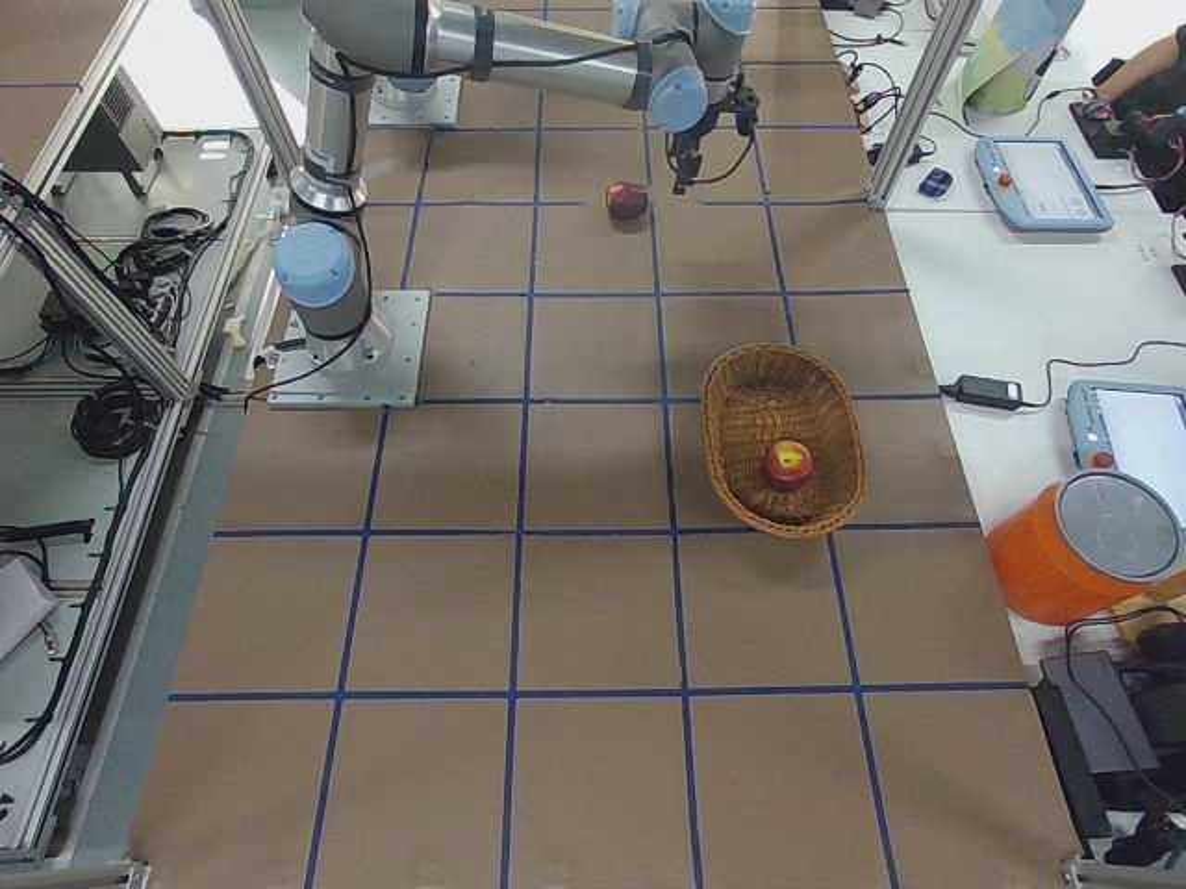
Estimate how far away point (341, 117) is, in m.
0.958
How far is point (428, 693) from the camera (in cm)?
94.8
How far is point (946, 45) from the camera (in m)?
1.113
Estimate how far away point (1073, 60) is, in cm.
178.4
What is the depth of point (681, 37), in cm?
87.9
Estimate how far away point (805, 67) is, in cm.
164.6
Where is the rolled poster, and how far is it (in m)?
(1016, 45), 1.485 m
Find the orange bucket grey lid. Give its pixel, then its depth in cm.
(1083, 547), 90.9 cm
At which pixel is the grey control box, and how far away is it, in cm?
(123, 134), 219.7 cm
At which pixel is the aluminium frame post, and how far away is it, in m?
(946, 39), 1.106 m
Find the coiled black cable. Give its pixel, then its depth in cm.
(112, 421), 199.1 cm
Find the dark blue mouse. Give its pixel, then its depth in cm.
(938, 182), 152.0 cm
